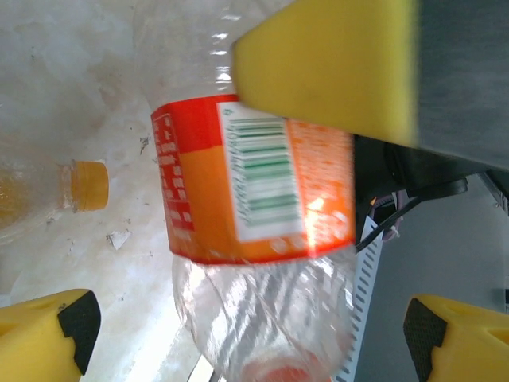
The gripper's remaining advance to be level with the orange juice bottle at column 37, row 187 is 11 centimeters.
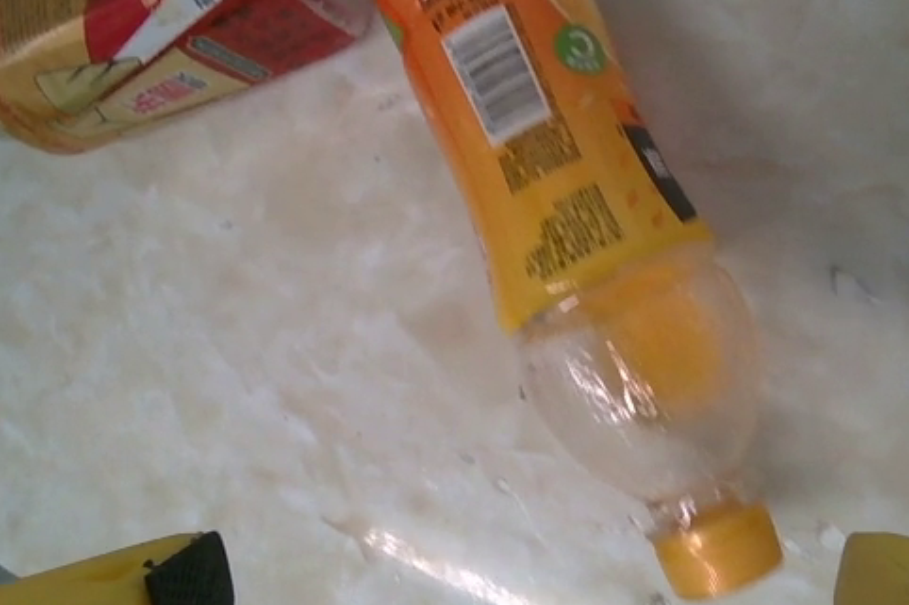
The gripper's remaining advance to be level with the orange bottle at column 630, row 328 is 9 centimeters.
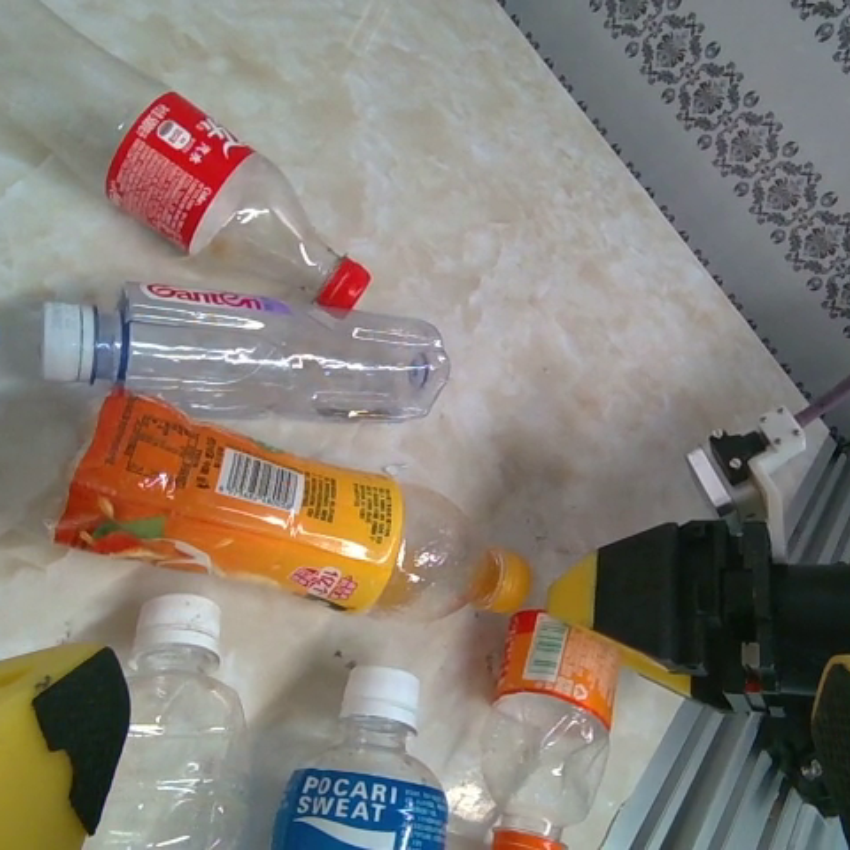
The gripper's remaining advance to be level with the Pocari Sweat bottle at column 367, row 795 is 9 centimeters.
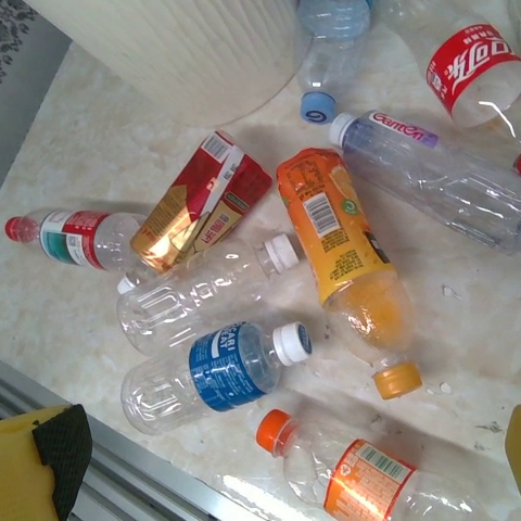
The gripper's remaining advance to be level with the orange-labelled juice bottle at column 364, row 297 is 19 centimeters.
